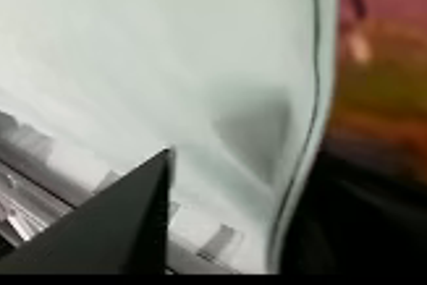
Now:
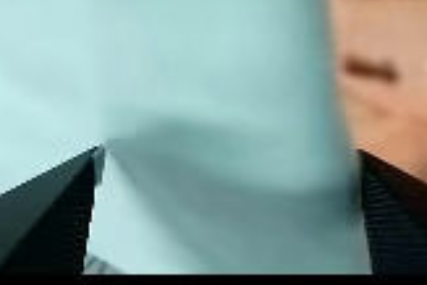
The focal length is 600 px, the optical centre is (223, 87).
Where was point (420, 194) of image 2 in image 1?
on the gripper
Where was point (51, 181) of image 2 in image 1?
on the gripper
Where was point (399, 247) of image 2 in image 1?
on the gripper
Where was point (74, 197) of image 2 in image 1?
on the gripper
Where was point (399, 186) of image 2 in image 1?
on the gripper
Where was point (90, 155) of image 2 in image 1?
on the gripper
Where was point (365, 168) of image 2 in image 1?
on the gripper
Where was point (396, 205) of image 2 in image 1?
on the gripper
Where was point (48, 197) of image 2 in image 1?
on the gripper
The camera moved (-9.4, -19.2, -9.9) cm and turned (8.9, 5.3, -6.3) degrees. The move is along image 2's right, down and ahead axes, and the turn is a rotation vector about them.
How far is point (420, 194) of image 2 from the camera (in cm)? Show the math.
Same point in image 1: it moves with the camera, so can't triangulate
Estimated depth ≈ 15.9 cm
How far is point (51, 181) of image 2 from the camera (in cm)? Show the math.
Same point in image 1: it moves with the camera, so can't triangulate
Estimated depth ≈ 16.4 cm
